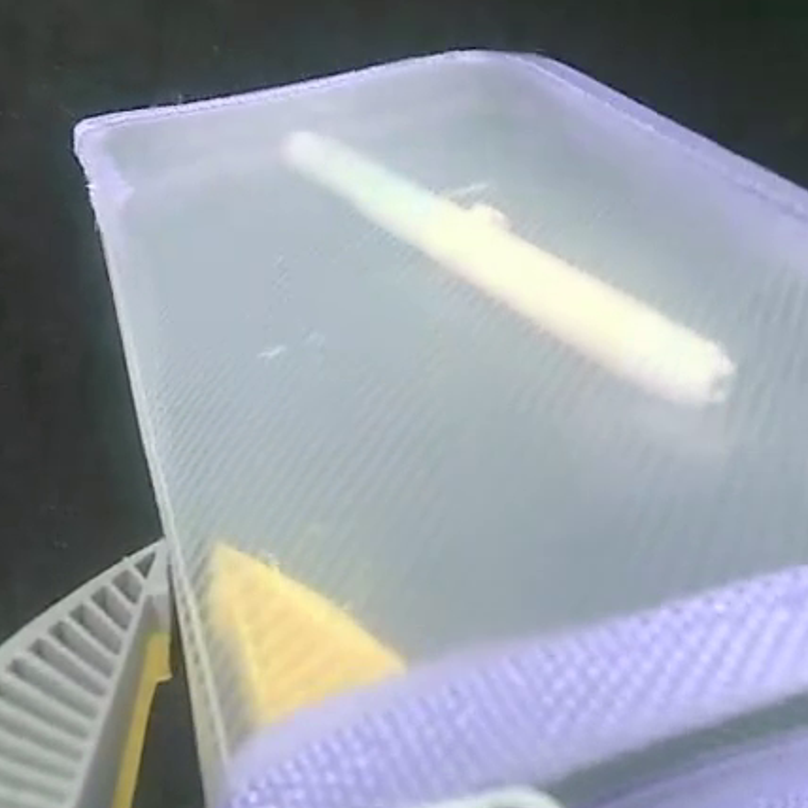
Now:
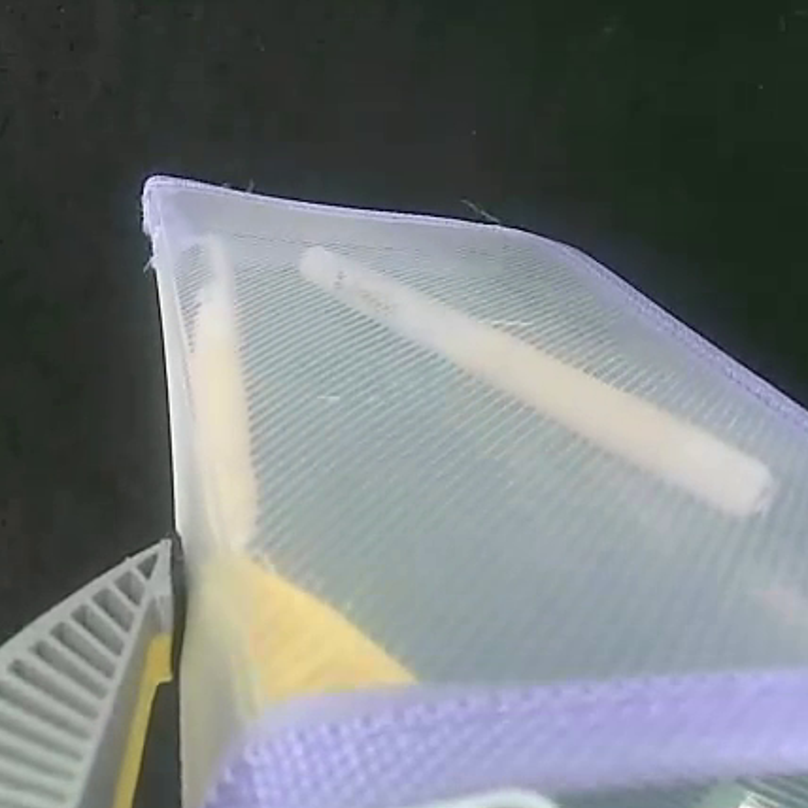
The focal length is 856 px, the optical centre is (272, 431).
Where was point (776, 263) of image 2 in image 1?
out of view
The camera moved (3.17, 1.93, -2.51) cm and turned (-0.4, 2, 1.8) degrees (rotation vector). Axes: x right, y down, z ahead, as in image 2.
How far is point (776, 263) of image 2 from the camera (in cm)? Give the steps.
Same point in image 1: out of view, so can't triangulate
Depth ≈ 28.0 cm
